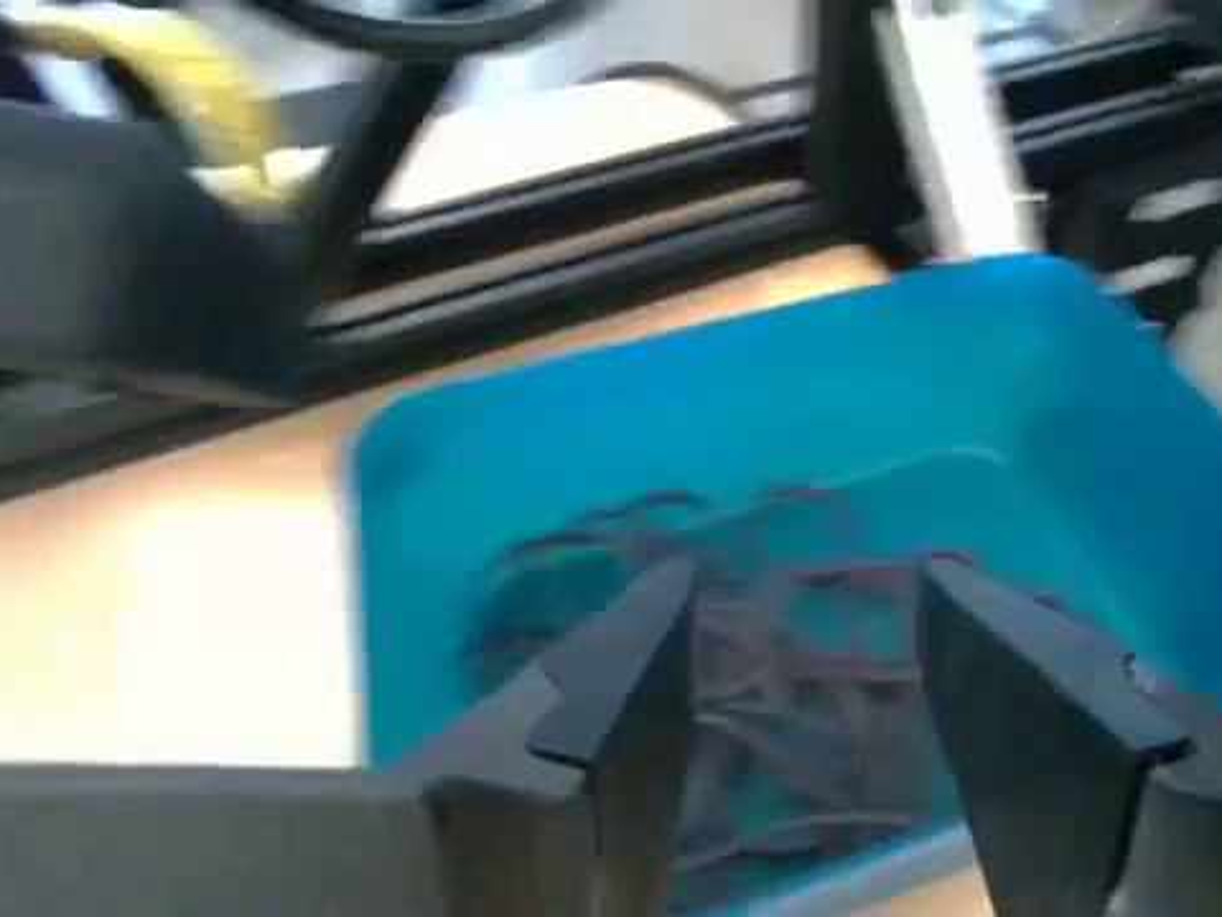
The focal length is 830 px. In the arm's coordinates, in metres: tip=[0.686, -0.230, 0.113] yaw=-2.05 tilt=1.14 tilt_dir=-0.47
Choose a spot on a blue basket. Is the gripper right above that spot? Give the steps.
Blue basket: pixel (968, 390)
Spot straight below the gripper: (794, 875)
Error right in the image ~ 0.055 m
Error up in the image ~ 0.122 m
Image right, in the arm's axes = (cos(yaw), sin(yaw)) = (cos(-2.05), sin(-2.05)) = (-0.461, -0.887)
Image up, in the arm's axes = (-sin(yaw), cos(yaw)) = (0.887, -0.461)
Move = error right * image right + error up * image up = 0.055 * (-0.461, -0.887) + 0.122 * (0.887, -0.461) = (0.083, -0.105) m
Goal = tip + move = (0.686, -0.230) + (0.083, -0.105) = (0.769, -0.335) m
Length of the move = sqrt(0.083**2 + (-0.105)**2) = 0.134 m
Lined up (within 0.02 m)? 0.134 >= 0.02, so no
